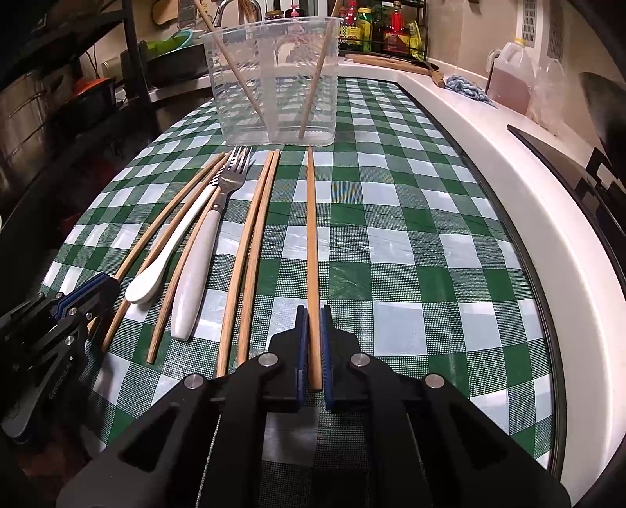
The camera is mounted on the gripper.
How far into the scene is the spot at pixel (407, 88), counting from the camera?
Roughly 16.6 inches.

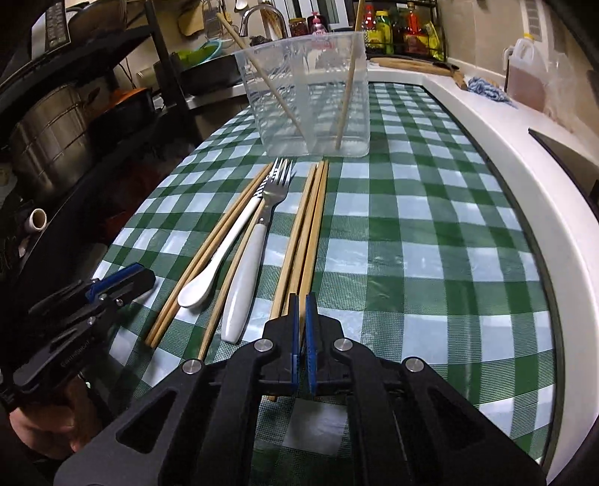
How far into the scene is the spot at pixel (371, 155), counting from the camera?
Roughly 9.9 inches.

